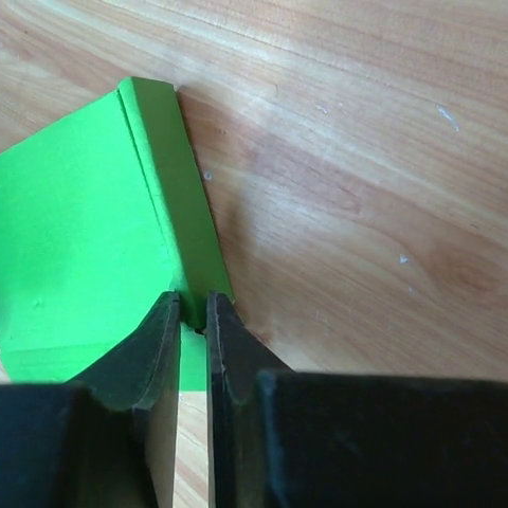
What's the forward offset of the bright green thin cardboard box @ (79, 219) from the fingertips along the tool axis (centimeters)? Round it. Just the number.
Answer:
3
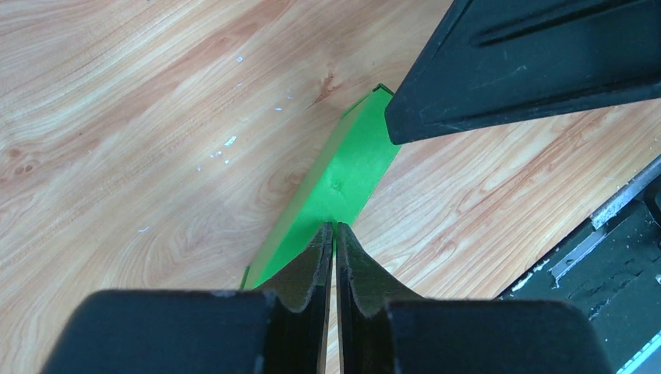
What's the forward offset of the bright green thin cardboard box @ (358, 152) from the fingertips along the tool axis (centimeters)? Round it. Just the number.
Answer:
3
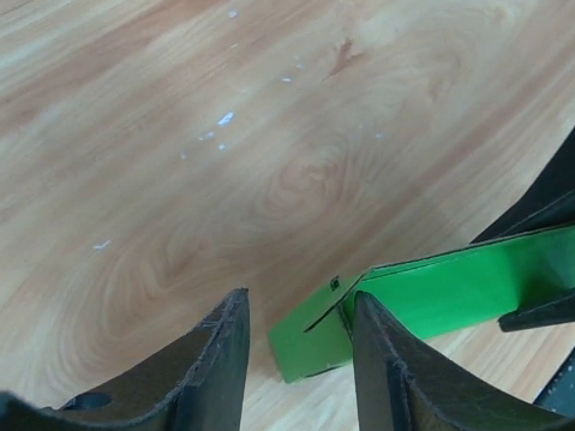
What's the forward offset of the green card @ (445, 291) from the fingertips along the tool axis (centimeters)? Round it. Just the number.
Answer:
1
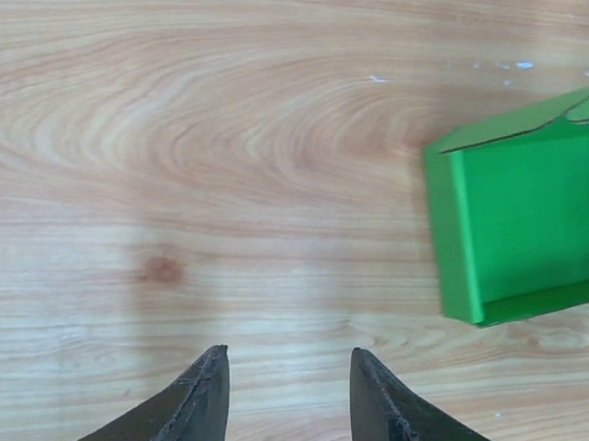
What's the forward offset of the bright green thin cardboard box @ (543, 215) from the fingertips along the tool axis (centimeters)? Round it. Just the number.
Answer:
11
